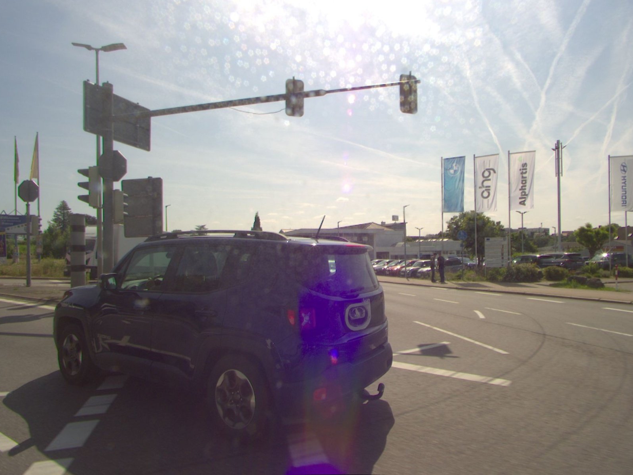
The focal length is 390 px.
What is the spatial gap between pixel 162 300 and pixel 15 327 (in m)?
6.57

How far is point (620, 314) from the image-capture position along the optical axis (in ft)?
34.4

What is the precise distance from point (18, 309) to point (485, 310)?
1288 centimetres

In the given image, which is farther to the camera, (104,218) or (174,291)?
(104,218)

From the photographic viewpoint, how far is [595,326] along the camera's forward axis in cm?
839

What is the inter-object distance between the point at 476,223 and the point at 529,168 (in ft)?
15.1

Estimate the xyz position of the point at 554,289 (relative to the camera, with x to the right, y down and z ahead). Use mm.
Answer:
(11122, 2363, 17578)

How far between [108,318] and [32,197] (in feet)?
57.5

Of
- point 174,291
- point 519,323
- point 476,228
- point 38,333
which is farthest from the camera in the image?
point 476,228

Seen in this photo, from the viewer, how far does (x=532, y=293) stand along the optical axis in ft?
52.7

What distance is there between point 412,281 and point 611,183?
1503 centimetres

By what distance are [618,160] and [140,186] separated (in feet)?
98.5

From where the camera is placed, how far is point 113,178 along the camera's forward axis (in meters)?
12.0

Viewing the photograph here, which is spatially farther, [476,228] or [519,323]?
[476,228]

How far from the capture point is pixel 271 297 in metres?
2.99

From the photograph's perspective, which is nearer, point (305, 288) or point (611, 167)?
point (305, 288)

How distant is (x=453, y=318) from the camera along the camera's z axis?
9627 mm

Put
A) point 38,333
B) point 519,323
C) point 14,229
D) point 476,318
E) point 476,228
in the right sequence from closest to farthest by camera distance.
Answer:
point 38,333 → point 519,323 → point 476,318 → point 476,228 → point 14,229

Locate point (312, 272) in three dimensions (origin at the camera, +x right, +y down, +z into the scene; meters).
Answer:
(-0.03, 0.25, 2.86)

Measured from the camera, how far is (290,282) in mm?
2954

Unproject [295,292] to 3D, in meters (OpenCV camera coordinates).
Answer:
(-0.15, 0.39, 2.89)

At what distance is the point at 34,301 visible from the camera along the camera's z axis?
1229 centimetres

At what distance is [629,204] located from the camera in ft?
82.6
